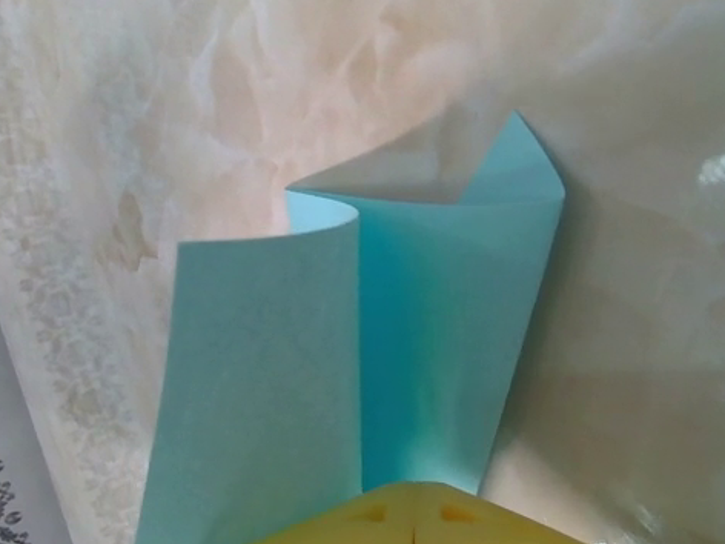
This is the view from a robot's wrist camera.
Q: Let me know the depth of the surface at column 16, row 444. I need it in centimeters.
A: 66.9 cm
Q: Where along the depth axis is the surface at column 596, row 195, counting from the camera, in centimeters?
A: 7.7 cm
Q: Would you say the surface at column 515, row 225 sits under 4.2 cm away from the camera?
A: no
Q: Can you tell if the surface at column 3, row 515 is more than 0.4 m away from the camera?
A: yes
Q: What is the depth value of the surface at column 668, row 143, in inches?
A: 2.7 in
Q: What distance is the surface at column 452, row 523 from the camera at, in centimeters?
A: 7.5 cm
